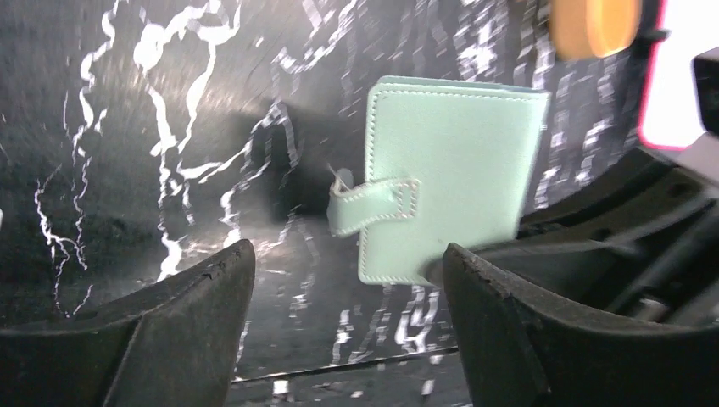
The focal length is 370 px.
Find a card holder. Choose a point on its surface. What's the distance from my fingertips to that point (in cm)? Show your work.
Where the fingertips would meet: pixel (346, 250), depth ≈ 14.9 cm
Card holder: pixel (455, 131), depth ≈ 15.5 cm
Forward = object depth − fingertip depth = 15.5 − 14.9 = 0.6 cm
Right of the fingertips ≈ 4.6 cm
Down from the fingertips ≈ -5.0 cm
Distance = √(forward² + right² + down²) = √(0.6² + 4.6² + (-5.0)²) = 6.8 cm
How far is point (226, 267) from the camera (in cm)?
11.8
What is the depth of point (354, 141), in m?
0.259
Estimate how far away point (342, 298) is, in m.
0.274
